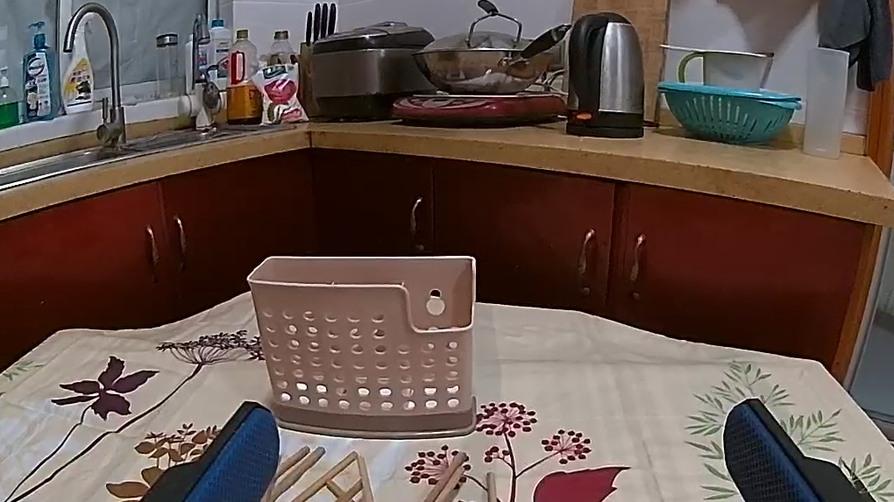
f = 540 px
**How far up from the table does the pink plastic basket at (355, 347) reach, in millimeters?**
147

